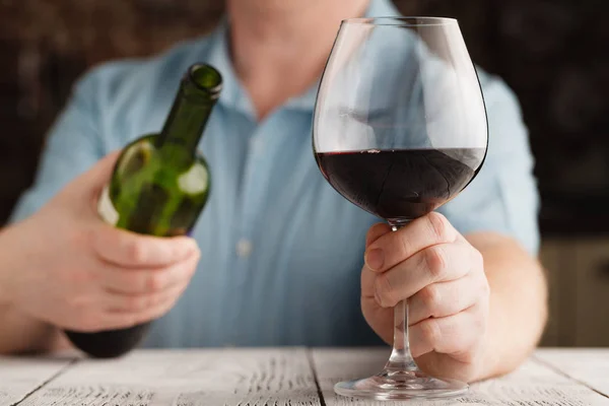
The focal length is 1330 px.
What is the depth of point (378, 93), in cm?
80.9
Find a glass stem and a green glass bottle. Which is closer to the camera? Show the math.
Glass stem: pixel (400, 333), depth ≈ 84.8 cm
Green glass bottle: pixel (159, 188), depth ≈ 101.8 cm
Compare the depths: 84.8 < 101.8
Closer to the camera: glass stem
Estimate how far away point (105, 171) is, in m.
1.009
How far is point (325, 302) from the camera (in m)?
1.331
